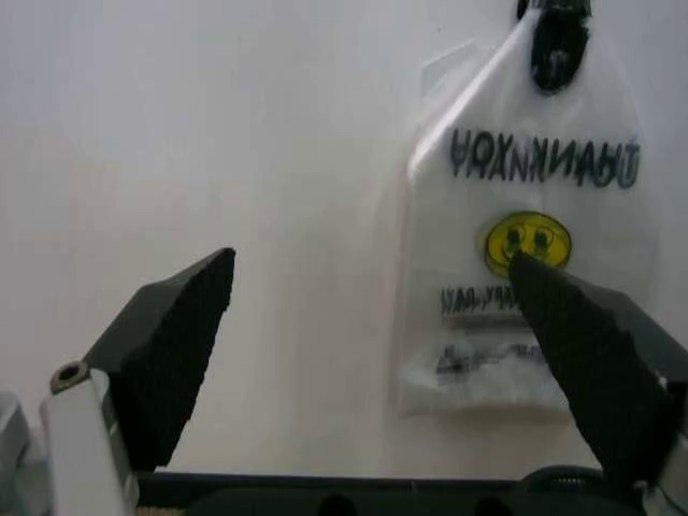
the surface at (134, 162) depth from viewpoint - 443 mm
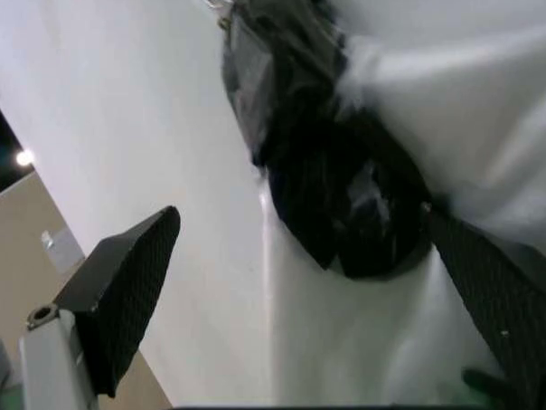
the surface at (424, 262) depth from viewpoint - 113 mm
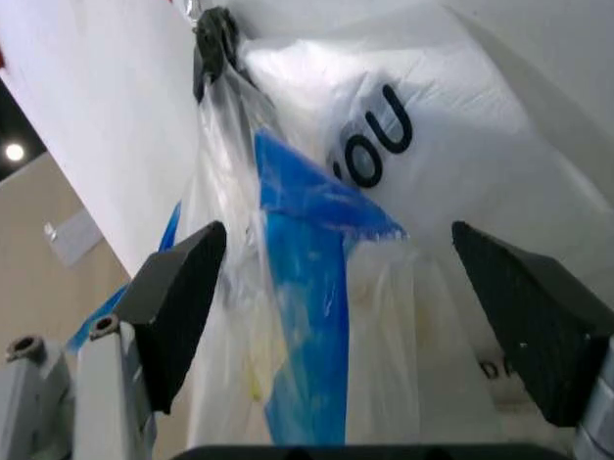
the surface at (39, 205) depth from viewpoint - 1886 mm
